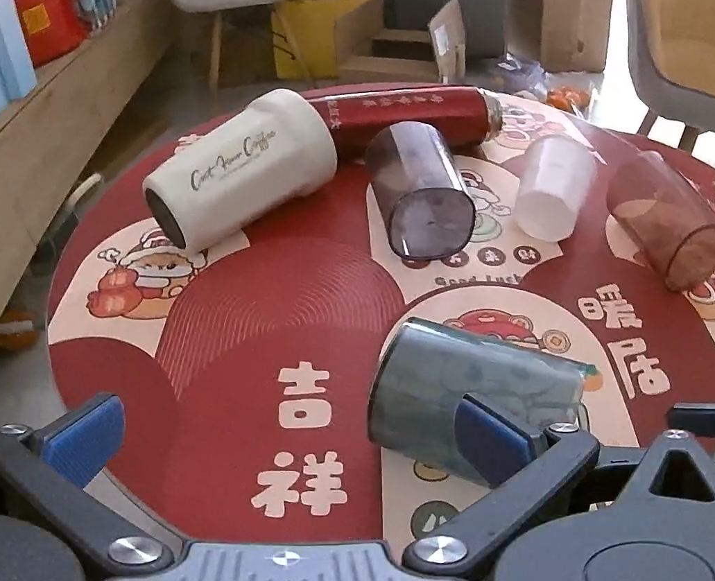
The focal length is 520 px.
If I'm looking through this camera, how far away is point column 103, row 389 in cm? Just the number.
28.5
Tell me if point column 591, row 474 is beyond 4 centimetres from the camera. (Y/N)
Y
Does the camera see point column 281, row 209 from a shorter distance than point column 7, row 366? (Y/N)
Y
Guess how far point column 587, row 92 is from the lens. In cm, please. Just the number.
159.1
